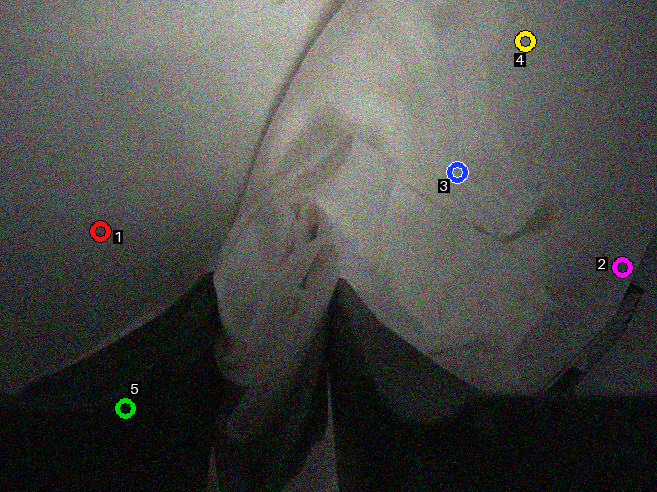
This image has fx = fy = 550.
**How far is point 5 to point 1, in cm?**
6.4 centimetres

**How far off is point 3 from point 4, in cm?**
7.0 centimetres

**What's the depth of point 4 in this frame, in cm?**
22.3 centimetres

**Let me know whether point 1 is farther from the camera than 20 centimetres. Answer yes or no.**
no

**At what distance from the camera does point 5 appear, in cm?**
7.0 centimetres

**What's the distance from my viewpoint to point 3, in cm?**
19.9 centimetres

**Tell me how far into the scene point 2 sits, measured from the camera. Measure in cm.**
59.2 centimetres

